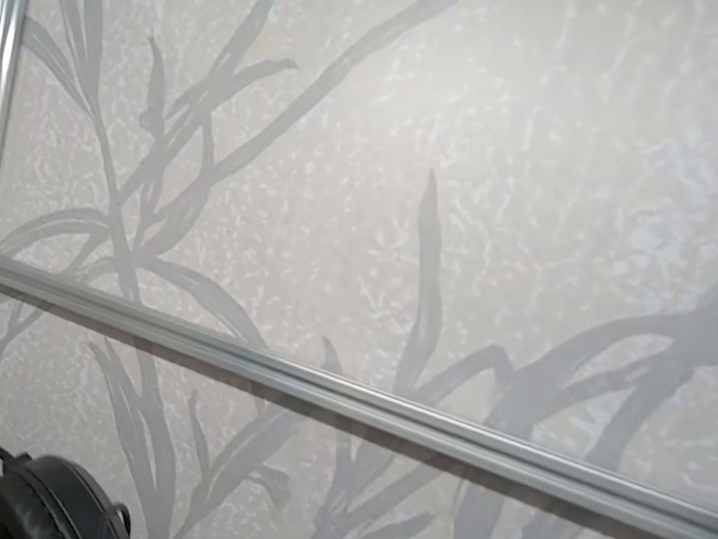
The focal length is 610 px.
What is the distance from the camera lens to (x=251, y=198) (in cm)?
68.4

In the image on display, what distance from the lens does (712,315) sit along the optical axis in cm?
59.0

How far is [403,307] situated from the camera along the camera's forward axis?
64.0cm

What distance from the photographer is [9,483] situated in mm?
260

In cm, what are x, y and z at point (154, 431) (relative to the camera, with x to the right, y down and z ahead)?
(-23.7, 17.8, 69.0)

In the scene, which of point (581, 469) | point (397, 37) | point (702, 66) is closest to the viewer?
point (581, 469)

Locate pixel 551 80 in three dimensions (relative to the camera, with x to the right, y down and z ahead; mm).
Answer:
(142, -140, 629)

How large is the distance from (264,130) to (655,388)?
41.0 cm

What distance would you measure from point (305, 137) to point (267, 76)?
7.6 cm

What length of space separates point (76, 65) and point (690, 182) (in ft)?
2.067

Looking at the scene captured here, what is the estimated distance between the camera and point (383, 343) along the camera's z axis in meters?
0.641

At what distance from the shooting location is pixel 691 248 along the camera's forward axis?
0.597 m

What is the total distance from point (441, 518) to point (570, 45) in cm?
39.3

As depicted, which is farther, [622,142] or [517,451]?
[622,142]

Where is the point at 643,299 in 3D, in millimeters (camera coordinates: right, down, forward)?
(210, 30, 600)

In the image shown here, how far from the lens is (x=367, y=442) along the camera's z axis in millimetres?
636

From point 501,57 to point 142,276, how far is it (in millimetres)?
404

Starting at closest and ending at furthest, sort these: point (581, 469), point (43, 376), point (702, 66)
point (581, 469) → point (702, 66) → point (43, 376)

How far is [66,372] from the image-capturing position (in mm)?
723

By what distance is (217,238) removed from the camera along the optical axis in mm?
690

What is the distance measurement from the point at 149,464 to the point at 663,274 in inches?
20.26

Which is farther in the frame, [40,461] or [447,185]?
[447,185]

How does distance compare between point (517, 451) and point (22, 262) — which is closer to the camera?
point (517, 451)
